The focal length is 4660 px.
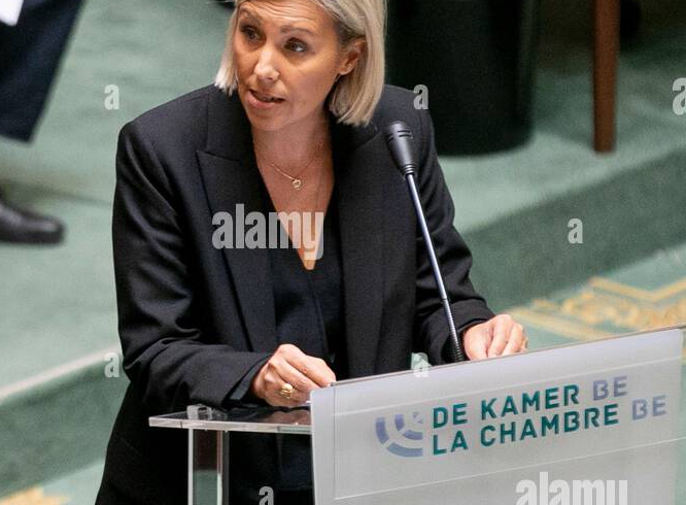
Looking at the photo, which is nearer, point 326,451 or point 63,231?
point 326,451

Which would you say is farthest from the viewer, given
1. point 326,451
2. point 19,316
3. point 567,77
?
point 567,77

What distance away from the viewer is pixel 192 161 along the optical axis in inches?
203

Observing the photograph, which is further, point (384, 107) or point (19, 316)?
point (19, 316)

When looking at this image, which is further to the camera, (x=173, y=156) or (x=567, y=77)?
(x=567, y=77)

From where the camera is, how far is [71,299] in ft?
31.1

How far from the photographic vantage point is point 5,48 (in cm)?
975

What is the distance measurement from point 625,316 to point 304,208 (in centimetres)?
539

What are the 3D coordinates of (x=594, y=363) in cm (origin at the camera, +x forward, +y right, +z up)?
(484, 26, -12)

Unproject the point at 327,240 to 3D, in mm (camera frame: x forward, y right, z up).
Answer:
(5290, -18, 13)

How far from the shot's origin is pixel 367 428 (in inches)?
183

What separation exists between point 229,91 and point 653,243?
6.01m

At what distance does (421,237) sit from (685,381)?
497mm

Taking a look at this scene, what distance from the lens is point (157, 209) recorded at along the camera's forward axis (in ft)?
16.9

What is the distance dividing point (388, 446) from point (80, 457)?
448 cm

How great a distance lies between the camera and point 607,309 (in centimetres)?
1069

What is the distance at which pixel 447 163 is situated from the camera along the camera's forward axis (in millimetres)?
10960

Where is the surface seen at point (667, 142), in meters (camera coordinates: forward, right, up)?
(11.11, 0.77, 0.26)

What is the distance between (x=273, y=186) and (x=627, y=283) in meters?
5.77

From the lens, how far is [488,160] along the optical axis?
433 inches

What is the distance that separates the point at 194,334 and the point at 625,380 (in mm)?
517

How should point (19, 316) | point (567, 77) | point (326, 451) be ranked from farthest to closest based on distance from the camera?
point (567, 77), point (19, 316), point (326, 451)

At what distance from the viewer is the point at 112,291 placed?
9.46m
